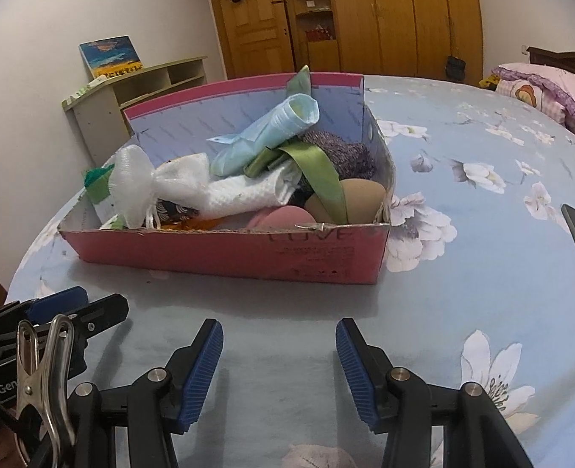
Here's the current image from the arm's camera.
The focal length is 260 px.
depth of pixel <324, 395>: 0.113 meters.
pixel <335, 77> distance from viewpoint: 0.206 meters.
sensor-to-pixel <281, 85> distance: 0.223 meters.
